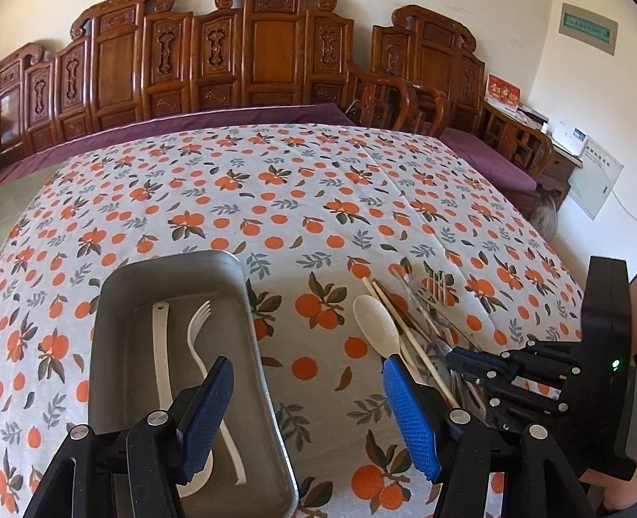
> Any grey metal tray in view? Yes or no?
Yes.
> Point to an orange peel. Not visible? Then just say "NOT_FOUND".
NOT_FOUND
> Between pixel x=528, y=205 and pixel x=283, y=57, how far is it? Answer in m.
1.260
> Give the pixel coordinates of a white fork. Not visible? Then just say "NOT_FOUND".
x=195, y=329
> Can you see a purple cushion? Yes or no?
Yes.
> What's the depth to the white spoon at x=161, y=344? Answer in m. Not visible? Then just say "NOT_FOUND".
0.198
